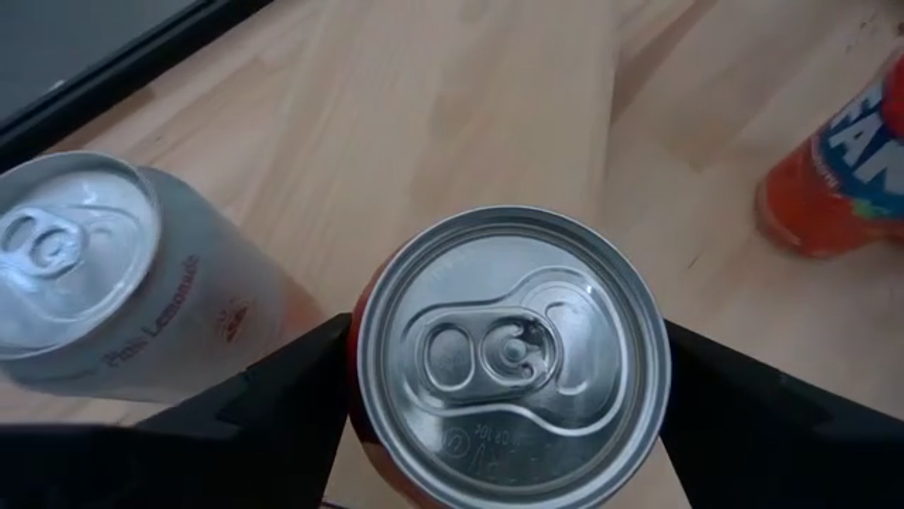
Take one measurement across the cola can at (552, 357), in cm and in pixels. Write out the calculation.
Actual span ~ 5.6 cm
Edge pixels: (351, 357), (668, 357)
Span in pixels = 668 - 351 = 317 px
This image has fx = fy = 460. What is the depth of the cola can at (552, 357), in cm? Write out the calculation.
Distance = focal length * actual span / span in pixels = 460 * 5.6 / 317 = 8.1 cm
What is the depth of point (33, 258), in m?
0.11
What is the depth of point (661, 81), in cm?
33.0
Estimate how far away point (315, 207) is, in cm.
24.9
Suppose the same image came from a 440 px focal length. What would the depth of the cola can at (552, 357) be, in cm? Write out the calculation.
Distance = focal length * actual span / span in pixels = 440 * 5.6 / 317 = 7.8 cm
